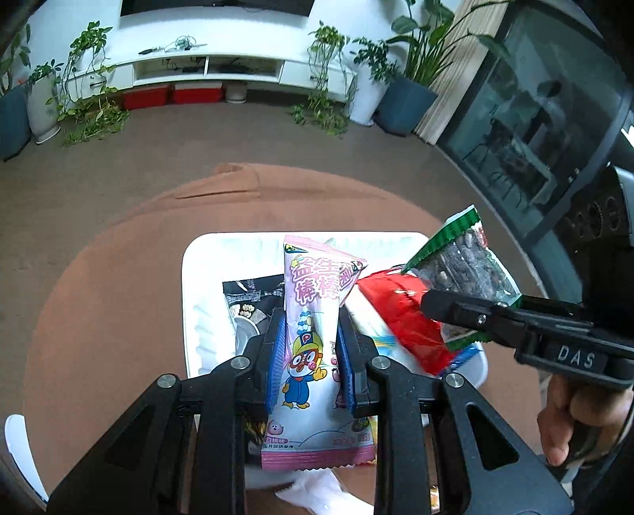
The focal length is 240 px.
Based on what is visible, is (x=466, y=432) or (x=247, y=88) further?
(x=247, y=88)

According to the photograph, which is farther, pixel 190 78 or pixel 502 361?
pixel 190 78

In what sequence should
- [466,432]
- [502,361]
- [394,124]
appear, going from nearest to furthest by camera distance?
[466,432]
[502,361]
[394,124]

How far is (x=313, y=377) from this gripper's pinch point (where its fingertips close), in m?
0.04

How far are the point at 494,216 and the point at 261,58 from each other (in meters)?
2.37

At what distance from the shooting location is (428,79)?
148.6cm

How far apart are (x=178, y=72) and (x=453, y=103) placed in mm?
2450

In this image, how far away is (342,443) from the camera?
0.08 metres

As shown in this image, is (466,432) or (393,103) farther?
(393,103)

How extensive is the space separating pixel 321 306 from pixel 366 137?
6.301 ft

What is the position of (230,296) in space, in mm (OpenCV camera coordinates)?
(-68, 36, 202)

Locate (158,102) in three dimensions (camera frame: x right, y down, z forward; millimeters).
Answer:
(-1070, -1081, 1249)

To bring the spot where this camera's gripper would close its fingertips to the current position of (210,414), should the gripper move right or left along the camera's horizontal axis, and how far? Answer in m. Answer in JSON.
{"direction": "left", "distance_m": 0.027}

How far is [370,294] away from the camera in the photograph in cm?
23.5

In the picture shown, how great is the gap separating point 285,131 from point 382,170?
2.232 ft

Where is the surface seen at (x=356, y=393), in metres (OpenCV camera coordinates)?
(0.016, 0.045, 0.070)

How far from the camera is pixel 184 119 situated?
49.14 inches

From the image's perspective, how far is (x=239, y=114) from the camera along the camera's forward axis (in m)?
1.42

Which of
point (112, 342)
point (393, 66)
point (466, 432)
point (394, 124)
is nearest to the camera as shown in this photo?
point (466, 432)

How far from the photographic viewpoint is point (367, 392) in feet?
0.23

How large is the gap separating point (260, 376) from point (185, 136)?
57.05 inches

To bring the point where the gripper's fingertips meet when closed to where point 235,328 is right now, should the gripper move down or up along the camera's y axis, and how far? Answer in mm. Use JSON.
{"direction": "down", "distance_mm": 27}

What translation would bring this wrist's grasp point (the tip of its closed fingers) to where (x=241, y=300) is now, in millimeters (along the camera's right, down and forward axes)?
(-56, 4, 69)

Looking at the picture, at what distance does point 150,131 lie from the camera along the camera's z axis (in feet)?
3.62

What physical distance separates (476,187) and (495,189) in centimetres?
28.2

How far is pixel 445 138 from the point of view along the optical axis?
2224 millimetres

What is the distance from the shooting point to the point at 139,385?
0.514 feet
